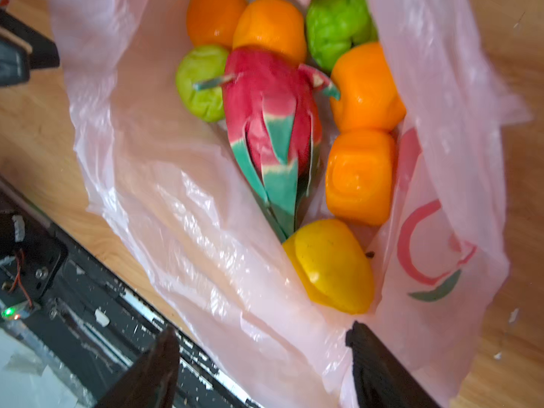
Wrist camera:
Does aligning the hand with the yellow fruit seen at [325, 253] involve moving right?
yep
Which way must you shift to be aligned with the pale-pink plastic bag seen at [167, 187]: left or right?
left
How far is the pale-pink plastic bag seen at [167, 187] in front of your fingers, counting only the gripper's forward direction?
11.3 cm
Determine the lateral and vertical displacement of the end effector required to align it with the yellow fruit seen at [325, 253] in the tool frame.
right: 4.5 cm, then down: 3.0 cm
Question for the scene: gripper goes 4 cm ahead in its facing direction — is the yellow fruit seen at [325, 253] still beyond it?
yep
